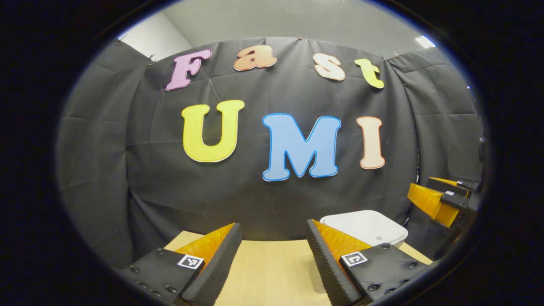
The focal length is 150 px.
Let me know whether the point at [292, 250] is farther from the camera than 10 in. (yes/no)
yes
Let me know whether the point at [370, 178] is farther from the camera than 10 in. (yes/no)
yes
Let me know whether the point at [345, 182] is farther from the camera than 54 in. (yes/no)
no
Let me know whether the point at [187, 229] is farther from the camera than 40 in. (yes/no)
no
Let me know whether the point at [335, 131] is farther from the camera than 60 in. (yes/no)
no
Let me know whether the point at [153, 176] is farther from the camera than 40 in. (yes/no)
no
